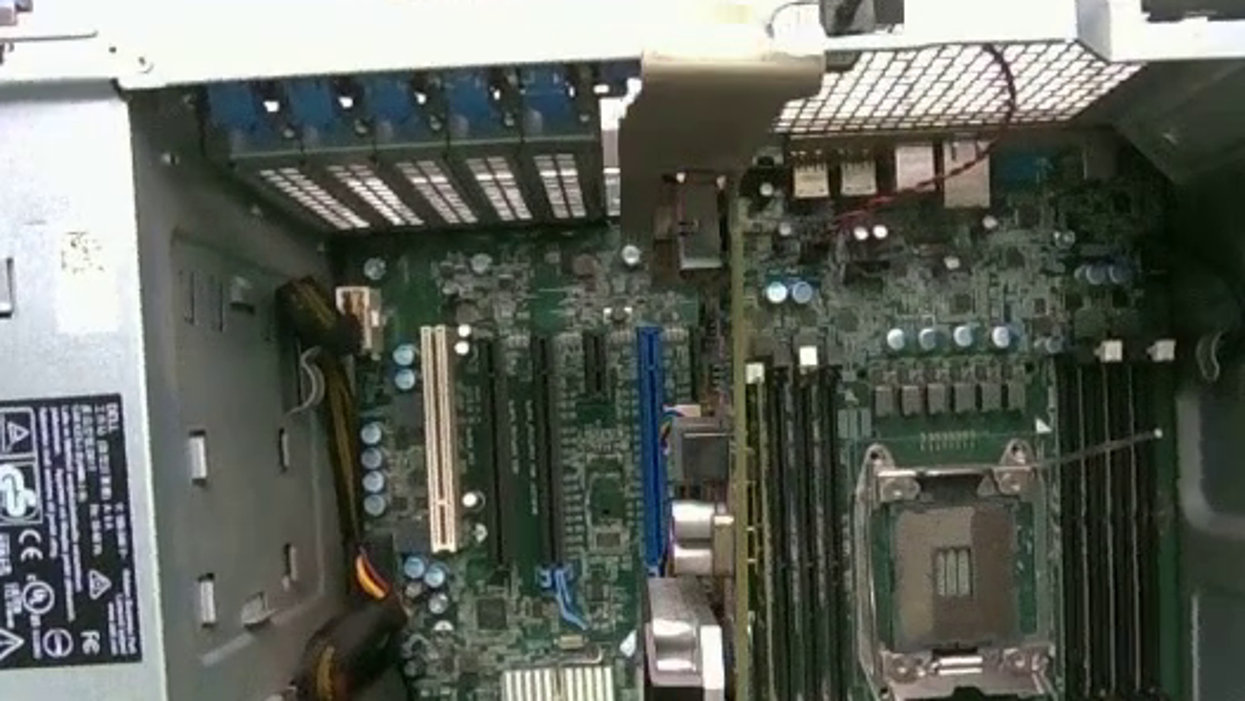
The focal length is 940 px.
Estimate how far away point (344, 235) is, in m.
0.362
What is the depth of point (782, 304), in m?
0.367
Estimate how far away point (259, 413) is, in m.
0.291
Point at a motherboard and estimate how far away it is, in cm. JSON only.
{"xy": [952, 399], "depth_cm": 36.5}
